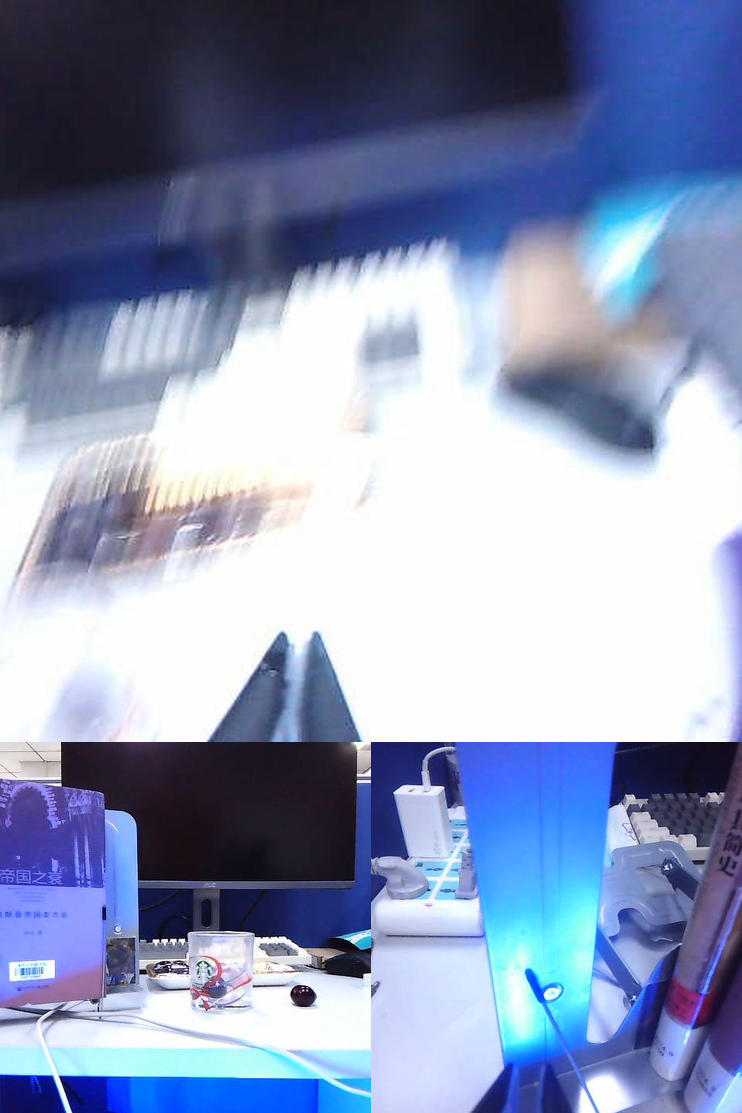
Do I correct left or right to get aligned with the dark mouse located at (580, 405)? Confirmed: right.
